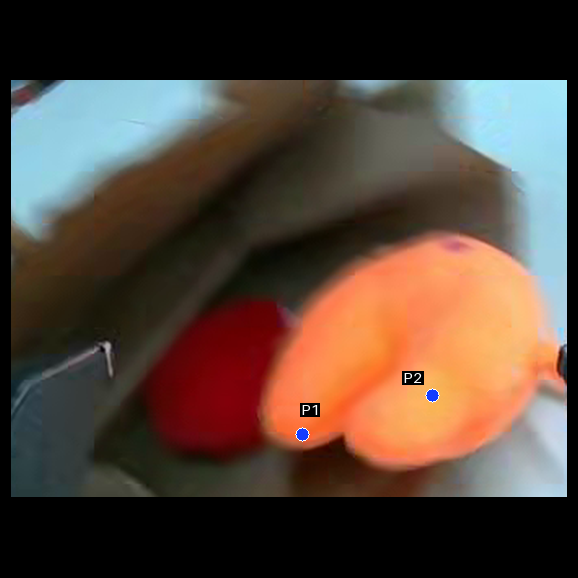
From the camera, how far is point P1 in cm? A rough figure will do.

Roughly 19 centimeters.

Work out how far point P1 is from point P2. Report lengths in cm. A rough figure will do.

Roughly 4 centimeters.

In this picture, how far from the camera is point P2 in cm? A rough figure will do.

Roughly 17 centimeters.

